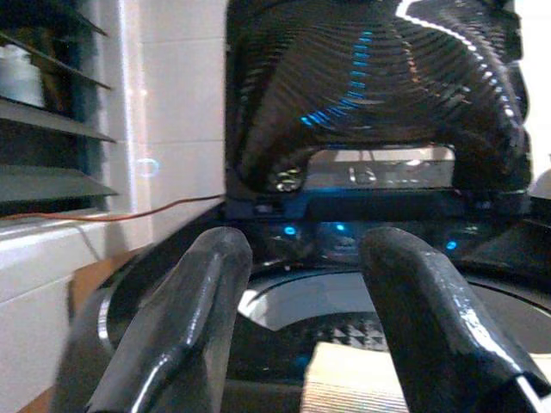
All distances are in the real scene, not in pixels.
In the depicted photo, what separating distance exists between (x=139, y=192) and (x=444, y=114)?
0.858m

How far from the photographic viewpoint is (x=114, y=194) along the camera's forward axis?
3.267 ft

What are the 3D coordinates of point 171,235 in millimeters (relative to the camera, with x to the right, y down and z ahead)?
(-134, 34, 420)

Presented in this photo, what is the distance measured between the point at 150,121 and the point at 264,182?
0.633 metres

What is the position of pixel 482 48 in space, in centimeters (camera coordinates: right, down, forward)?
(30.8, -24.6, 53.5)

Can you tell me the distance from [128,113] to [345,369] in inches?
39.29

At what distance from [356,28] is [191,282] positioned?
0.588 metres

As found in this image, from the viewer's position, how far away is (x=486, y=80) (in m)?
0.531

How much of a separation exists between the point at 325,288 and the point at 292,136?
1.000 ft

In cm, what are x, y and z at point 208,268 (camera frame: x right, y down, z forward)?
(-1.5, 1.3, 7.2)

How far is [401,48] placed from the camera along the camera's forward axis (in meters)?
0.541

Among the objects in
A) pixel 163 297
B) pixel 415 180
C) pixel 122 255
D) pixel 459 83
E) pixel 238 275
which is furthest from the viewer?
pixel 122 255

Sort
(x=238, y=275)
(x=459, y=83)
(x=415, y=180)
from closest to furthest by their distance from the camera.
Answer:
(x=238, y=275)
(x=459, y=83)
(x=415, y=180)

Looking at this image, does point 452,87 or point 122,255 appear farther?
point 122,255

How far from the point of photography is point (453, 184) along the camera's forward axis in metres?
0.600

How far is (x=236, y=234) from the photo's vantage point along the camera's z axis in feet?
0.310

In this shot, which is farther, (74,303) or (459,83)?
(74,303)

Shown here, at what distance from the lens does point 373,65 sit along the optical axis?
54.5cm

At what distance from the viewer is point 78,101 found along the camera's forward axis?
100.7 centimetres

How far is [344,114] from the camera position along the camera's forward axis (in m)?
0.557

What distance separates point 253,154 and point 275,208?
0.106 meters

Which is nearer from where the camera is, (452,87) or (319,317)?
(452,87)

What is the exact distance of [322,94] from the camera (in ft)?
1.833
